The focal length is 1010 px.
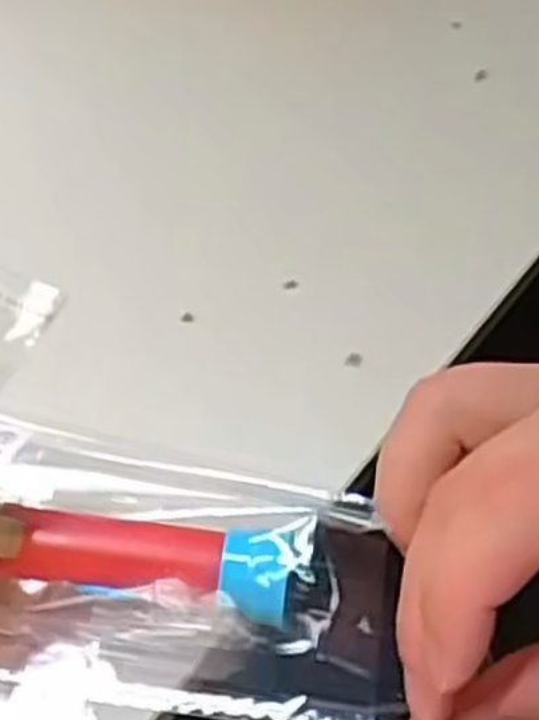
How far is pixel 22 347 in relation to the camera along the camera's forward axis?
32.3 cm

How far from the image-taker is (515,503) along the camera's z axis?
196 mm

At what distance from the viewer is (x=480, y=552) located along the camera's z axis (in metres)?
0.197

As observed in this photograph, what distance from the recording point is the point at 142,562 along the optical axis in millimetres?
255

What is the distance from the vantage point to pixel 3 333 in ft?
1.070
